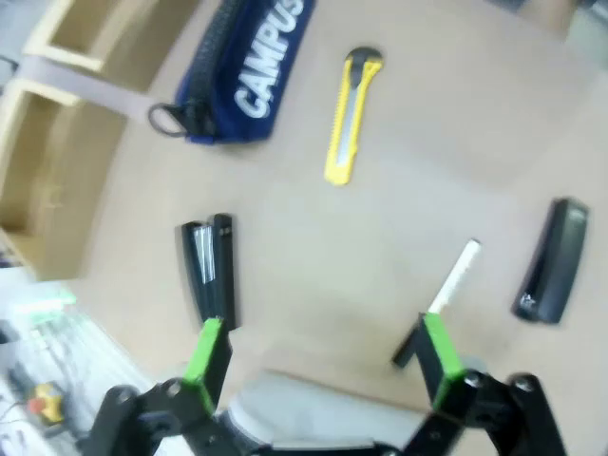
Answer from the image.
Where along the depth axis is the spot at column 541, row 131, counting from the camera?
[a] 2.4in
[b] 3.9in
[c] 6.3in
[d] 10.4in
[d]
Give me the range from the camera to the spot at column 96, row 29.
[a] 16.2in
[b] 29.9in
[a]
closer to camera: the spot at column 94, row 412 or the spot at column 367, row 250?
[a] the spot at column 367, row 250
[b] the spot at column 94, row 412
[a]
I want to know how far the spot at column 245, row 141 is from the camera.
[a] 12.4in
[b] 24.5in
[a]
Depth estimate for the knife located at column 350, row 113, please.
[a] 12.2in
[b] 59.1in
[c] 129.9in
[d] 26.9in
[a]
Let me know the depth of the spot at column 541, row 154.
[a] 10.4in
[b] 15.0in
[a]
